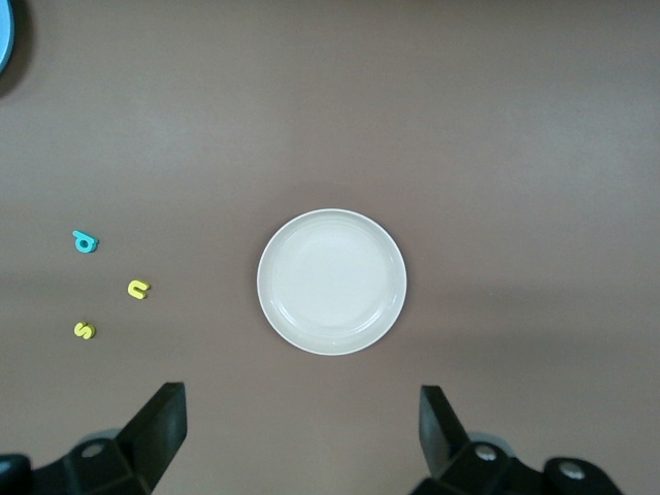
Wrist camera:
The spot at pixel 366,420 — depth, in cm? 57.6
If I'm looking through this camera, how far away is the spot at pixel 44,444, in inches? 23.4
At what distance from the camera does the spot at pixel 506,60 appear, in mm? 510
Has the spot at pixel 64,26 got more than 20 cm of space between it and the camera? yes
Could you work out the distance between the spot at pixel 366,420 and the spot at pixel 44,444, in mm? 485
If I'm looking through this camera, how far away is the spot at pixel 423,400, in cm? 14.4
